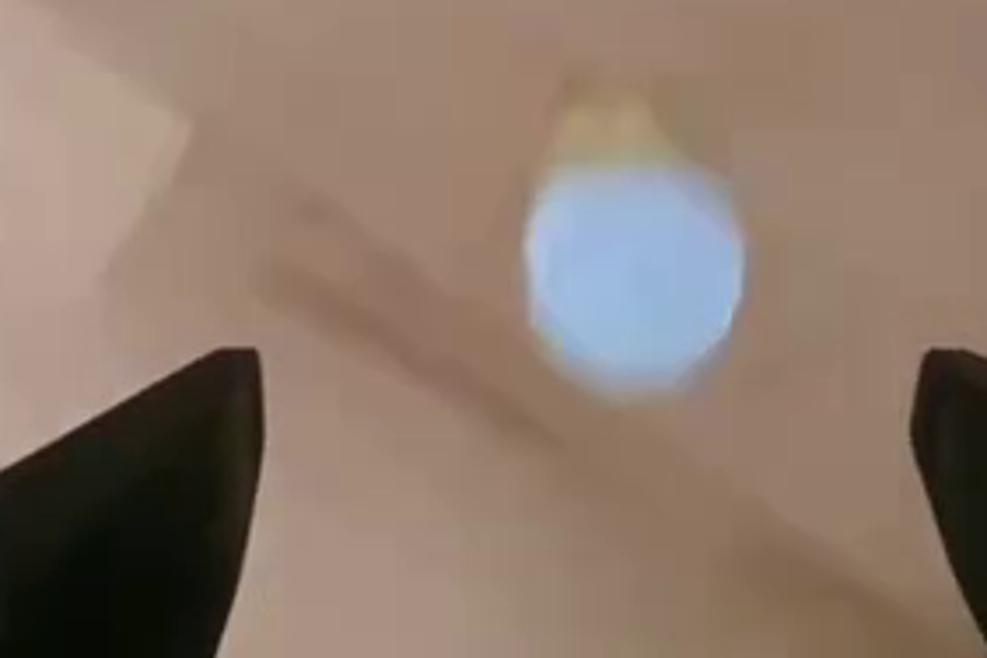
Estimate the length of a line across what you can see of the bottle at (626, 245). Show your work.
Real size ≈ 2.7 cm
Opposite edges: (523, 245), (743, 245)
Apparent size = 743 - 523 = 220 px
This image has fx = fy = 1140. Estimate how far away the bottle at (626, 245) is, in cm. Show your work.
Distance = focal length × real size / apparent size = 1140 × 2.7 / 220 = 14.0 cm
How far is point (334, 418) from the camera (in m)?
0.216
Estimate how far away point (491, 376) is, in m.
0.212
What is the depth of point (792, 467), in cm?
21.5
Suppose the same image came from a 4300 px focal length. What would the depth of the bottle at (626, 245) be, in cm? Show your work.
Distance = focal length × real size / apparent size = 4300 × 2.7 / 220 = 52.8 cm
